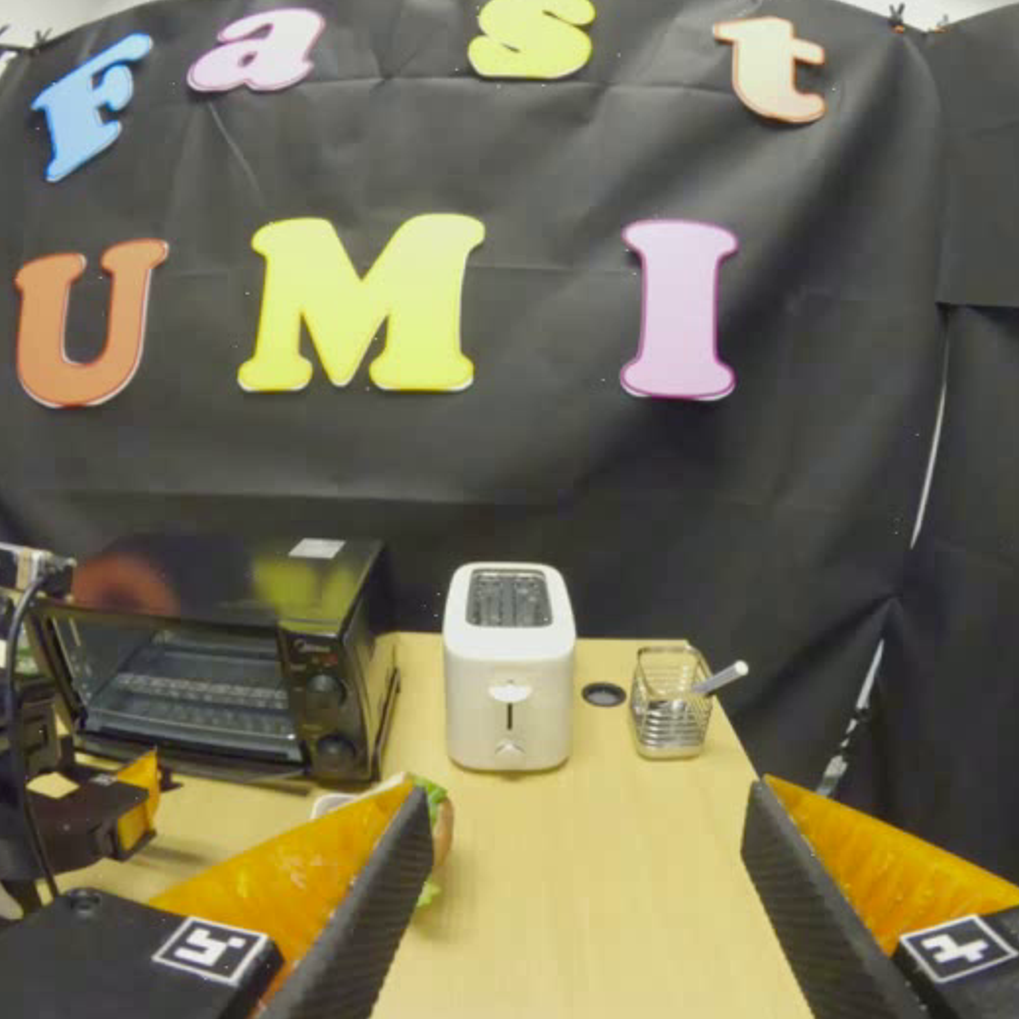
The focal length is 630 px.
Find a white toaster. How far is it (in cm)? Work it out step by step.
Location: (509, 617)
Opposite edges: (444, 666), (572, 666)
Size in pixels = 572 - 444 = 128 px
True size ≈ 11.5 cm
Distance from the camera = focal length * true size / size in pixels = 630 * 11.5 / 128 = 56.6 cm
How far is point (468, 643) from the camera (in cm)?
54.6
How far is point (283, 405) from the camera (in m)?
0.852
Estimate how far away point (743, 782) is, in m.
0.592
